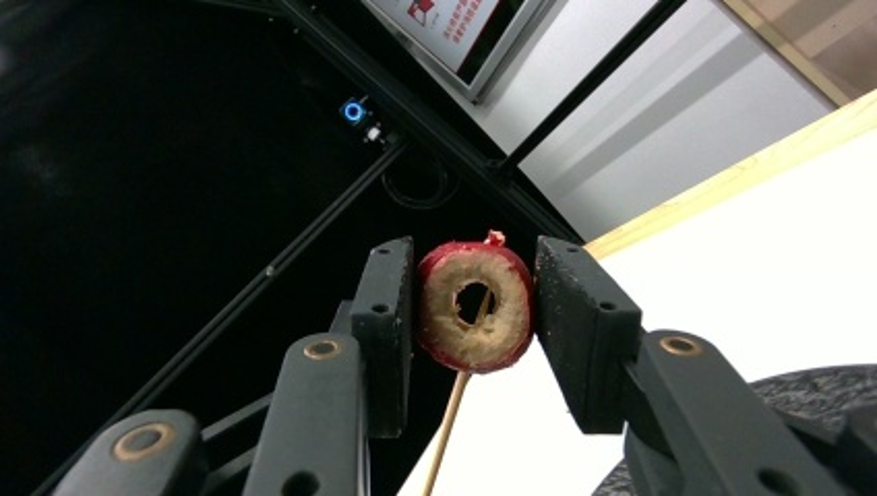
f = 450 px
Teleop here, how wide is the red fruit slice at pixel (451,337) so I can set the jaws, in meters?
0.021 m
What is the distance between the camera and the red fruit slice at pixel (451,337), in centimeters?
8.3 cm
